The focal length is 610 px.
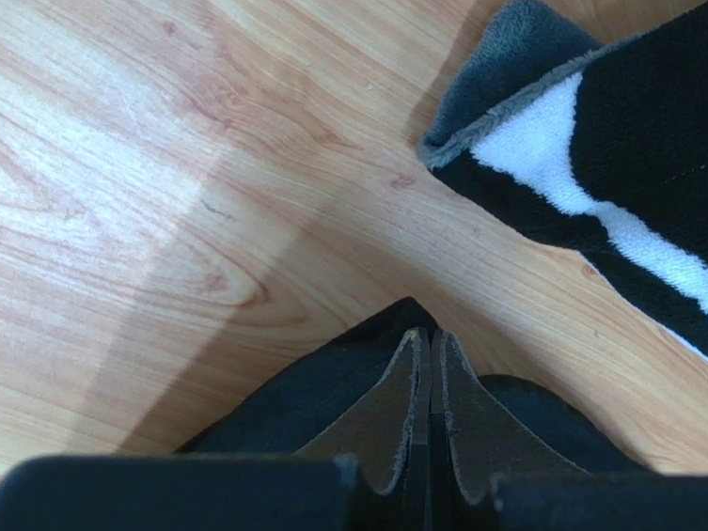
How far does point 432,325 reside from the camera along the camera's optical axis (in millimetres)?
252

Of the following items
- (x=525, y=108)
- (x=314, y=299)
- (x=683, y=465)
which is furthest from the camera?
(x=683, y=465)

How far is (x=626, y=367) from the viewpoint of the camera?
0.931 feet

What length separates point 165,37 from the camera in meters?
0.20

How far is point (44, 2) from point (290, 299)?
0.399 feet

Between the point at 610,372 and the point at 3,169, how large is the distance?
0.851 feet

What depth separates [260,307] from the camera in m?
0.24

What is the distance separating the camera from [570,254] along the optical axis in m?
0.25

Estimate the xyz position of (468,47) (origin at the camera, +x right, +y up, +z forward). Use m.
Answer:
(0.041, 0.078, 0.215)

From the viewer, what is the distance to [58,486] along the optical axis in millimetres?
34

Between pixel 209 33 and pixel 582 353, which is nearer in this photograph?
pixel 209 33

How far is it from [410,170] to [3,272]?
0.465 feet

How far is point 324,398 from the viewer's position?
238 millimetres

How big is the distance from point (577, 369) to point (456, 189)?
0.12 metres

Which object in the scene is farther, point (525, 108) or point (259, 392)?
point (259, 392)

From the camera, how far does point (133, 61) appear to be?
0.655 feet

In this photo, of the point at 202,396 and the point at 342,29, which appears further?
the point at 202,396

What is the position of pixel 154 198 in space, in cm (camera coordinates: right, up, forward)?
(-6.6, 2.3, 21.7)

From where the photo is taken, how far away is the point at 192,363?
0.24m

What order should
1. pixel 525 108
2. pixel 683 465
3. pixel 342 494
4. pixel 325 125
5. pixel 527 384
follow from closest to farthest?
pixel 342 494
pixel 525 108
pixel 325 125
pixel 527 384
pixel 683 465

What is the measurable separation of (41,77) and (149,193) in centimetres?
4.5

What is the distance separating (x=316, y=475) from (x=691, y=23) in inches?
7.48

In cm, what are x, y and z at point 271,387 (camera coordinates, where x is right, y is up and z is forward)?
(-3.1, -4.8, 24.5)
